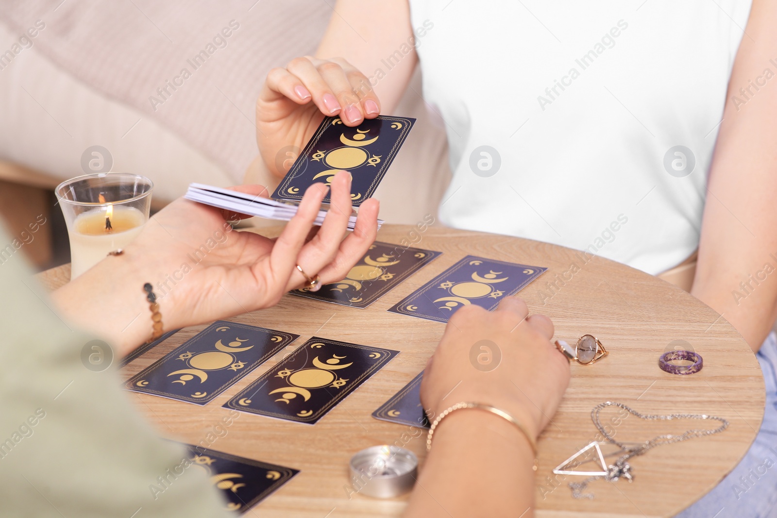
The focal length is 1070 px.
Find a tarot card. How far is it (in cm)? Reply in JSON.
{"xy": [211, 362], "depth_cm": 76.9}
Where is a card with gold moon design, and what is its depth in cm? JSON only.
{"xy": [311, 380], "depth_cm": 73.9}
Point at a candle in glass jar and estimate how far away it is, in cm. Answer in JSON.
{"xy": [102, 234], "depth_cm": 80.8}
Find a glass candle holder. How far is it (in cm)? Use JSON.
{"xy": [103, 214], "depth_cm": 81.5}
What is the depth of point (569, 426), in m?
0.679
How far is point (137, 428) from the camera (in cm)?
50.5
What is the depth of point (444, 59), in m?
1.074
